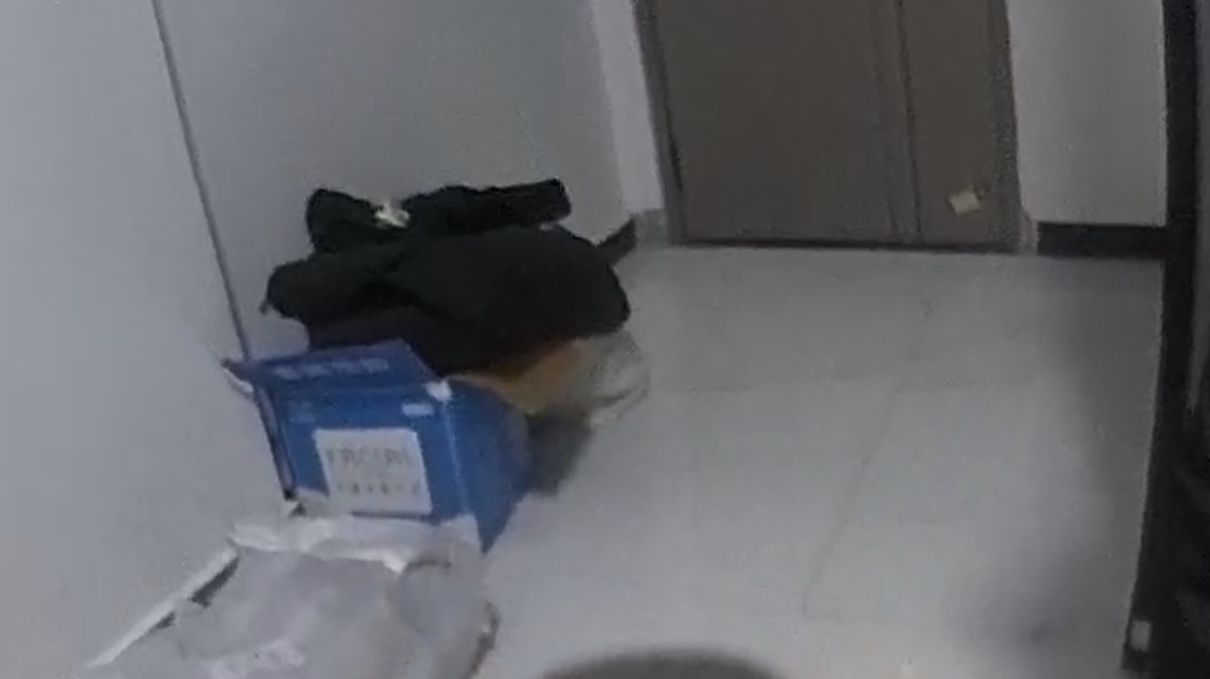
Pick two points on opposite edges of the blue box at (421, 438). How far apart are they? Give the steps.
Physical size ≈ 39.0 cm
Opposite edges: (259, 404), (529, 461)
Size in the image = sqrt((529 - 259)^2 + (461 - 404)^2) = 276 px
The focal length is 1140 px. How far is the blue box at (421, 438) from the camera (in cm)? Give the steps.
Distance = focal length * physical size / size in the image = 1140 * 39.0 / 276 = 161.1 cm
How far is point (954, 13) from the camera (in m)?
2.13
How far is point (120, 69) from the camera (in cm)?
126.9
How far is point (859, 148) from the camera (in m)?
2.40
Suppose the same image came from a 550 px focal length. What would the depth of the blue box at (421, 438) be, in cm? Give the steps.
Distance = focal length * physical size / size in the image = 550 * 39.0 / 276 = 77.7 cm
